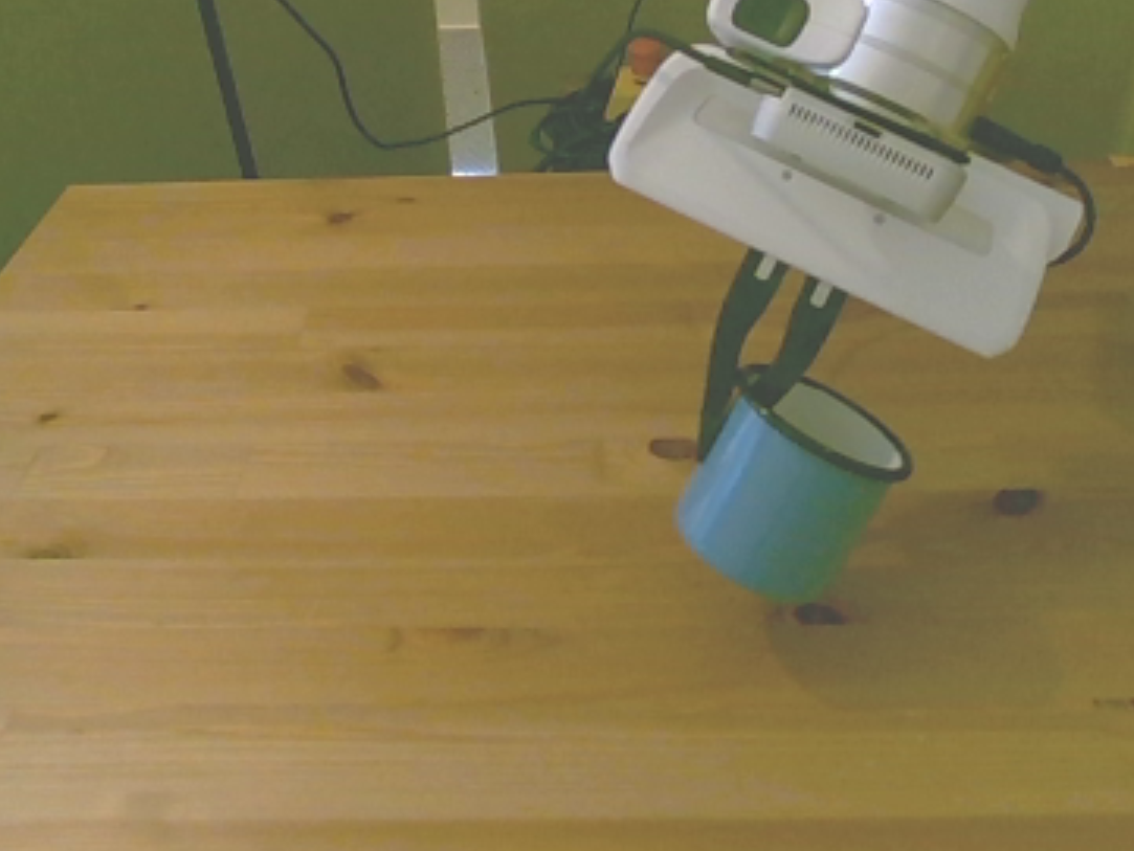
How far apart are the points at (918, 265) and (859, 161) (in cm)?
5.2
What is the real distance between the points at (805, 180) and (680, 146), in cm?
5.8
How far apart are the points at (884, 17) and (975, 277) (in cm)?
11.8
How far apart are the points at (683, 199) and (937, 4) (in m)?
0.136
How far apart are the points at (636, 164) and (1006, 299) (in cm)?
17.1
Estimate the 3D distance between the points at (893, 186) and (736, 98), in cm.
7.9
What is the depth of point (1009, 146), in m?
0.544
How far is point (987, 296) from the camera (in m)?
0.534
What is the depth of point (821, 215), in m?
0.545
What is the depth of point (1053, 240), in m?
0.532
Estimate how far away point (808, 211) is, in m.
0.545
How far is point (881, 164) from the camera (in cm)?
54.1
